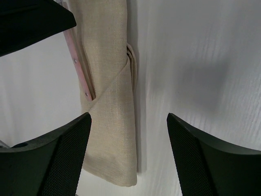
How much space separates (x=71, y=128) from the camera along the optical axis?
0.336 feet

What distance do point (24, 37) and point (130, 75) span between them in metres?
0.105

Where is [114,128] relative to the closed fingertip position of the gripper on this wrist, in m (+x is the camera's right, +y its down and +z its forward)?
(-0.019, 0.021, 0.053)

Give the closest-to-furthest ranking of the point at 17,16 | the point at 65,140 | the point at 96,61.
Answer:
1. the point at 65,140
2. the point at 17,16
3. the point at 96,61

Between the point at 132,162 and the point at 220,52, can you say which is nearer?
the point at 220,52

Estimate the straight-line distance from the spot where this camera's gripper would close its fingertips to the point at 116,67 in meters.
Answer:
0.060

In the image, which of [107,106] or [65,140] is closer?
[65,140]

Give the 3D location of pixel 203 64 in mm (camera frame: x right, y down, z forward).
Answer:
(69, -31, 151)

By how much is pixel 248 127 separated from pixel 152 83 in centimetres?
10.2

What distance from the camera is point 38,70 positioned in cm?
29.3

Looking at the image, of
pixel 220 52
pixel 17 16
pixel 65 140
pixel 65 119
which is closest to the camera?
pixel 65 140

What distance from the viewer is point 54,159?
3.14 inches

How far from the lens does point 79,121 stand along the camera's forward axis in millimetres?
118

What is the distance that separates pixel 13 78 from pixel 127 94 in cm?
31.2

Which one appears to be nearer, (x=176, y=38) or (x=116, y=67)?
(x=176, y=38)

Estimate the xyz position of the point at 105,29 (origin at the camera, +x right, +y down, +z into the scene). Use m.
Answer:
(-0.028, -0.074, 0.172)

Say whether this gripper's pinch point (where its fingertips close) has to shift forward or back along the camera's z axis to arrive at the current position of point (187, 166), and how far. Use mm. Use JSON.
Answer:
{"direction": "back", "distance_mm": 51}

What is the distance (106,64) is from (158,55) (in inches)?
2.31

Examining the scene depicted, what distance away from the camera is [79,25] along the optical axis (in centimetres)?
18.9

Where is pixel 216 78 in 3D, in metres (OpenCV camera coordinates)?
(0.080, -0.018, 0.149)

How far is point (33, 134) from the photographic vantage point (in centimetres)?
37.8

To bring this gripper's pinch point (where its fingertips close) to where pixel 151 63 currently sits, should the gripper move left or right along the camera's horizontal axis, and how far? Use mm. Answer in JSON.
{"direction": "right", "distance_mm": 25}

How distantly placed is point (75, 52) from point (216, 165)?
0.613 ft

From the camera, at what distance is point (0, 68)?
37.2 cm

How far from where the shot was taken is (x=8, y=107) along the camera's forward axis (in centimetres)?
40.8

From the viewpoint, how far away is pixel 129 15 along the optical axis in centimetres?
17.5

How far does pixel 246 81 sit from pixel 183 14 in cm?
8.3
